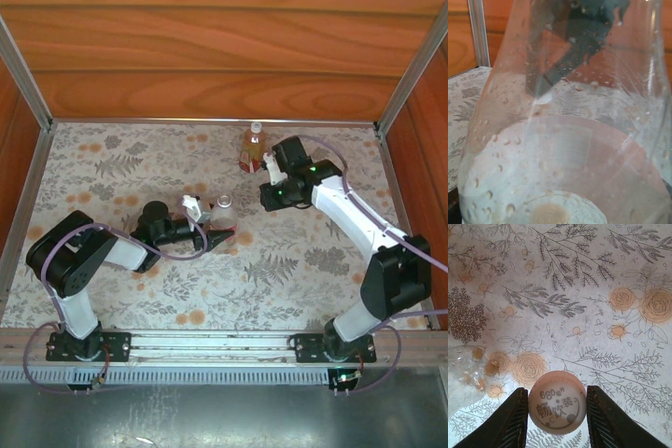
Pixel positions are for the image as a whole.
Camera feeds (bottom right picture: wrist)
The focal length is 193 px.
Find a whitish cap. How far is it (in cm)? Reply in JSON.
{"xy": [557, 404], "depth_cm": 9.2}
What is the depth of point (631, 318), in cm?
22.5
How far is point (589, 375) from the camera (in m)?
0.234
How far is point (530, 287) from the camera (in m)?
0.241
